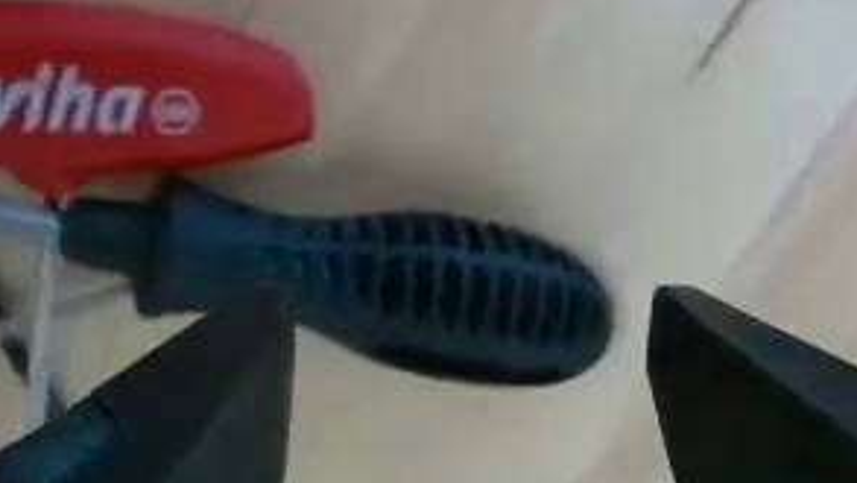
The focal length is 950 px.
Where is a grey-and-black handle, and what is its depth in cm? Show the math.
Pixel: (448, 294)
Endpoints: (62, 219), (610, 329)
Size in pixels = sqrt((610 - 62)^2 + (329 - 219)^2) = 559 px
Physical size ≈ 9.2 cm
Depth = focal length * physical size / size in pixels = 950 * 9.2 / 559 = 15.6 cm
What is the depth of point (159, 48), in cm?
13.6
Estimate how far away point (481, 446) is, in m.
0.19
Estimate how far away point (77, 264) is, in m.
0.15
